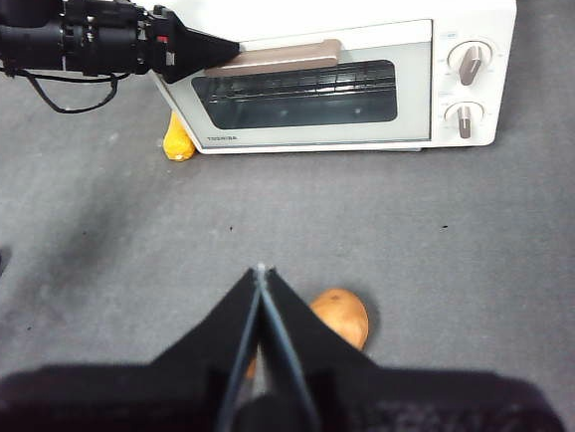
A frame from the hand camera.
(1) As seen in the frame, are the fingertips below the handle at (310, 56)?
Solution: yes
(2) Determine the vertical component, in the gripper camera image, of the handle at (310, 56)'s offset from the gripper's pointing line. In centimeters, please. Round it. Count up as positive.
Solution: 4
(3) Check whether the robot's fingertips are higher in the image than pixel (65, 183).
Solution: no
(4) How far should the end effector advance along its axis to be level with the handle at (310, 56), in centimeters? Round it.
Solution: 31
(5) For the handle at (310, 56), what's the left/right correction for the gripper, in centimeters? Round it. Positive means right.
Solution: 4
